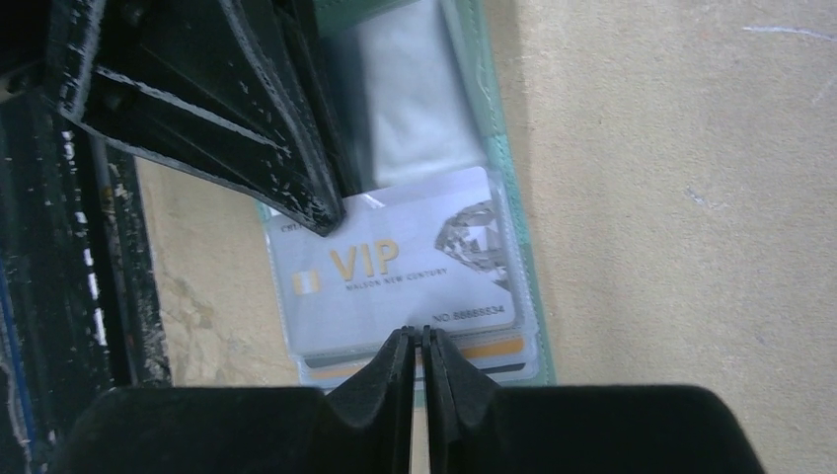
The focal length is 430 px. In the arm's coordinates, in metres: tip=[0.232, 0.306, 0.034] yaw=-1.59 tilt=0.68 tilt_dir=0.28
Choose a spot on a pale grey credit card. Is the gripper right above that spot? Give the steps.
Pale grey credit card: pixel (408, 267)
Going straight down, the gripper lands at: (437, 322)
Offset right in the image ≈ -0.004 m
Offset up in the image ≈ 0.026 m
Image right, in the arm's axes = (cos(yaw), sin(yaw)) = (cos(-1.59), sin(-1.59)) = (-0.019, -1.000)
Image up, in the arm's axes = (-sin(yaw), cos(yaw)) = (1.000, -0.019)
Move = offset right × image right + offset up × image up = -0.004 × (-0.019, -1.000) + 0.026 × (1.000, -0.019) = (0.026, 0.004) m
New position = tip + move = (0.232, 0.306) + (0.026, 0.004) = (0.258, 0.310) m
Distance to move = √(0.026² + 0.004²) = 0.026 m
Lined up (within 0.02 m)? 0.026 ≥ 0.02, so no
